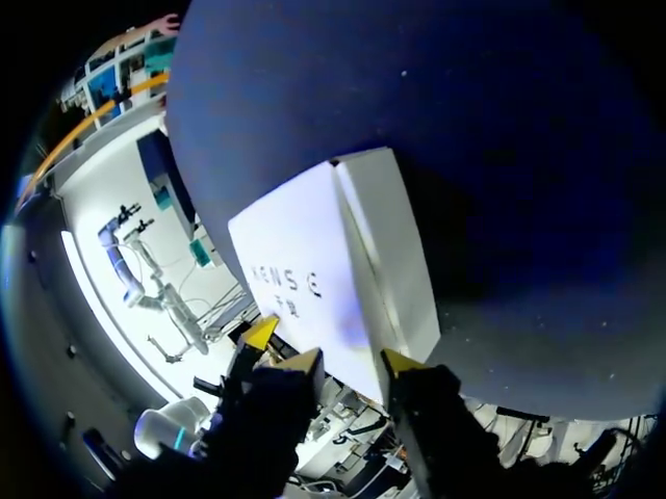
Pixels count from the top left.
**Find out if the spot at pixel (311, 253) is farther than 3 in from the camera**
yes

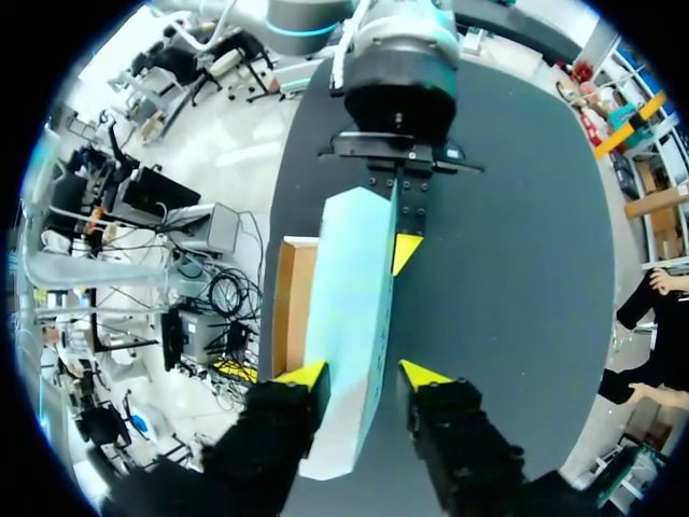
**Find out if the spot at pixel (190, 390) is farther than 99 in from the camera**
no

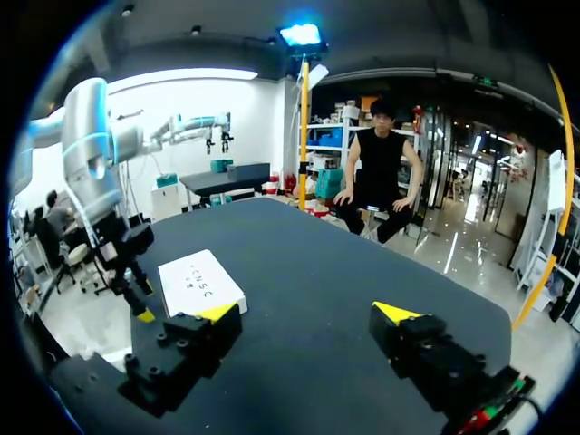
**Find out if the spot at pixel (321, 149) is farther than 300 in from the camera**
no

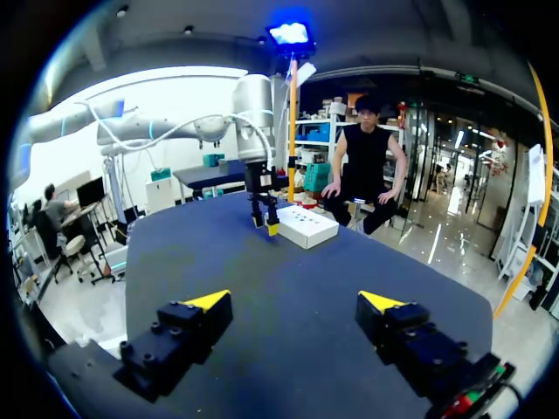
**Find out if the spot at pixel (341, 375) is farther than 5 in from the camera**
yes

